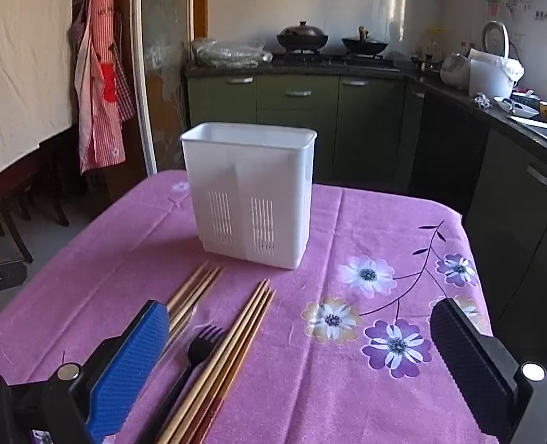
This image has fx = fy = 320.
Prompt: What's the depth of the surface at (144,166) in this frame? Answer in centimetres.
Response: Around 135.6 centimetres

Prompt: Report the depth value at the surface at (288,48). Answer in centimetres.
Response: Around 180.7 centimetres

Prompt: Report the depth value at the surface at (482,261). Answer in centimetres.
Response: Around 96.4 centimetres

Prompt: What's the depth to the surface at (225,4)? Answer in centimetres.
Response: Around 185.9 centimetres

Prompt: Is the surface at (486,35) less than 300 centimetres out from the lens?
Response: Yes

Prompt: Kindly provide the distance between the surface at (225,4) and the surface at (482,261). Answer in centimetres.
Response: Around 218.6 centimetres

